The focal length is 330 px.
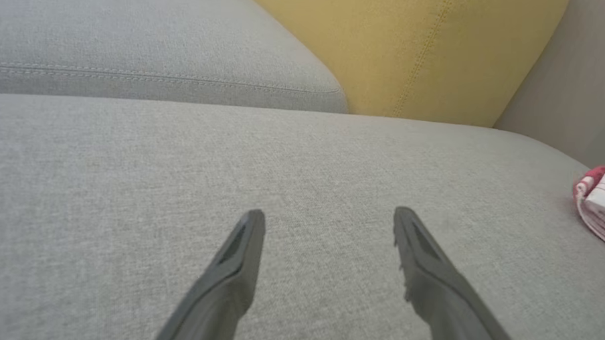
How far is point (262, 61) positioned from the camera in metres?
0.482

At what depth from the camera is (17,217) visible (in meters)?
0.135

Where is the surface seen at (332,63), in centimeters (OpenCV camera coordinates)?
(6.1, -20.8, 65.3)

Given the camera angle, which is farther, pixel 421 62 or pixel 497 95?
pixel 497 95

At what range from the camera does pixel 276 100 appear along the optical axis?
0.471 metres

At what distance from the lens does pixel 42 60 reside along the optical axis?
1.155ft

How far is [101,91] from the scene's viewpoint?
371 mm

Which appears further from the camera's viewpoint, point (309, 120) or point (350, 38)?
point (350, 38)

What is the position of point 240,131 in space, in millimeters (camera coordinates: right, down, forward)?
(-45, -28, 249)

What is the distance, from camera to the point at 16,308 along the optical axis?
10.5 centimetres

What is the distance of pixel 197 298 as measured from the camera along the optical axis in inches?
2.89

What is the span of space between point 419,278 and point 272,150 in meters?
0.166

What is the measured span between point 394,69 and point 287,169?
0.390 metres

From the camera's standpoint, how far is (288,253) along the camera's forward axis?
150 millimetres

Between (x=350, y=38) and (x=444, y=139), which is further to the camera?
(x=350, y=38)

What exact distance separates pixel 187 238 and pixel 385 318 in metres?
0.092

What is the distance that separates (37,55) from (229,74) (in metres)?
0.200
